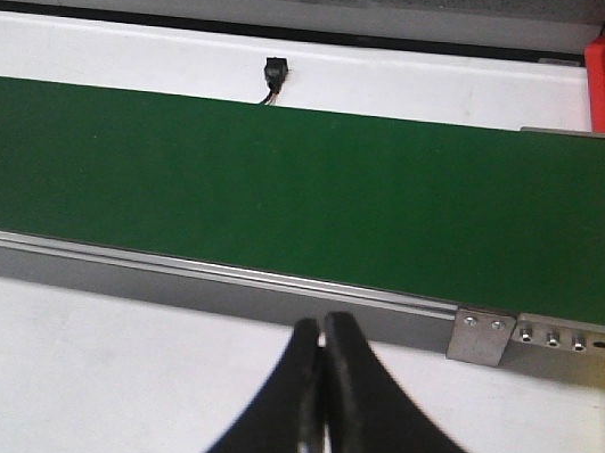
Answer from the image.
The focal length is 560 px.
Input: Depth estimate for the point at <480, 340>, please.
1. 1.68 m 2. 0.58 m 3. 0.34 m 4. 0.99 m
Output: 3. 0.34 m
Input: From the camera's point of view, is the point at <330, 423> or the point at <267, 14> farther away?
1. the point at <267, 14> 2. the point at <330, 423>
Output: 1. the point at <267, 14>
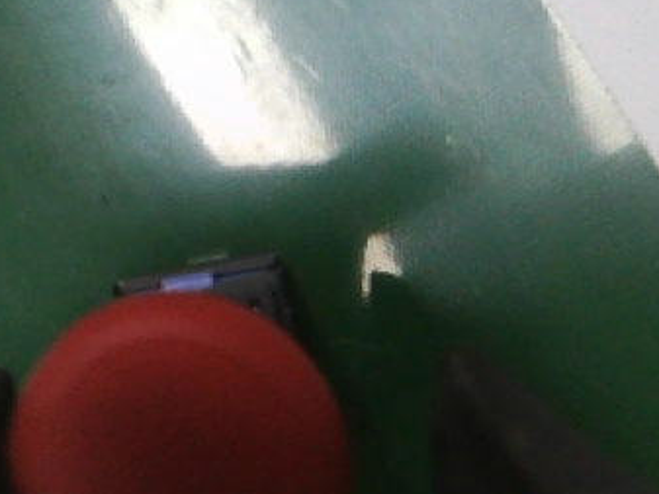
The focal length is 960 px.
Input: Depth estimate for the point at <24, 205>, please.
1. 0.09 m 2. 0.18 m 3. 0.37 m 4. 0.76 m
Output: 2. 0.18 m
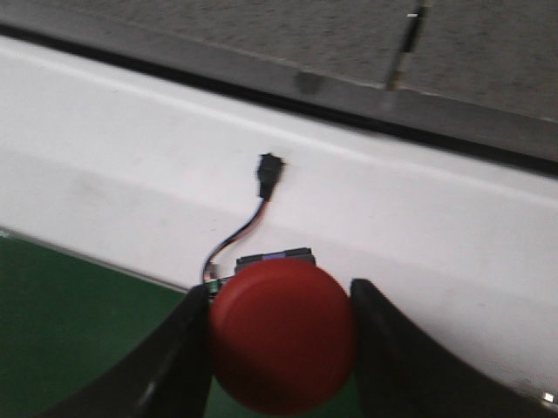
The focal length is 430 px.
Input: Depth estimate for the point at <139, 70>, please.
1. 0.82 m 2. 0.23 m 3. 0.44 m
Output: 3. 0.44 m
